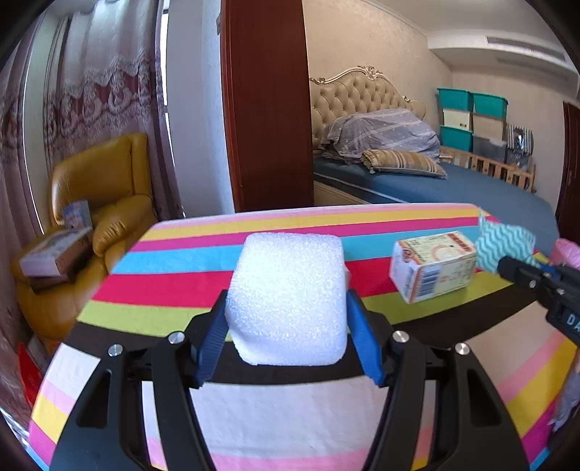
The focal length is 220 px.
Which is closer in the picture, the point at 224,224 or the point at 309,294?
the point at 309,294

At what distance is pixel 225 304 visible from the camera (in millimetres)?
106

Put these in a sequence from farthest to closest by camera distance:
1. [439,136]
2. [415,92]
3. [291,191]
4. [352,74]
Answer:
[439,136]
[415,92]
[352,74]
[291,191]

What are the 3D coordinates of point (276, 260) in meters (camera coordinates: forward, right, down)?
(0.125, -0.007, 0.012)

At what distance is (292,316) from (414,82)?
11.573 ft

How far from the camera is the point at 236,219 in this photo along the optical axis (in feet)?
1.41

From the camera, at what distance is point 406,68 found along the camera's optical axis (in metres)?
2.06

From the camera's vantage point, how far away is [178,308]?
0.740 ft

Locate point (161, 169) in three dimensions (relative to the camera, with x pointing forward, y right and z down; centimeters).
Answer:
(135.9, -91.4, -49.5)

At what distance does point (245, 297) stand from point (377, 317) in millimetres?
64

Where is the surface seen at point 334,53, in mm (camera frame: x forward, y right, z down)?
(1665, 450, -1881)

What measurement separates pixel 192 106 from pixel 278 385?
141.1cm

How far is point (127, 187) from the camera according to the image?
1068 millimetres

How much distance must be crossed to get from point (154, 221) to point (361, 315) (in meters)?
1.32

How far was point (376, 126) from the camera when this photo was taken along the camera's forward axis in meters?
1.55

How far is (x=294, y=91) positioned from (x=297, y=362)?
722mm

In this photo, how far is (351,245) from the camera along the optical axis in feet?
1.04

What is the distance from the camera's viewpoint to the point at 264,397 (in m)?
0.14

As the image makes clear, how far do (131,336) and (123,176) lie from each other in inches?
50.64

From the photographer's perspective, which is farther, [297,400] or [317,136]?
[317,136]

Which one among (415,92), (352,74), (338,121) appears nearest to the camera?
(338,121)

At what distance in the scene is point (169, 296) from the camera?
0.798ft

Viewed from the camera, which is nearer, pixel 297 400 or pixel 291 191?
pixel 297 400
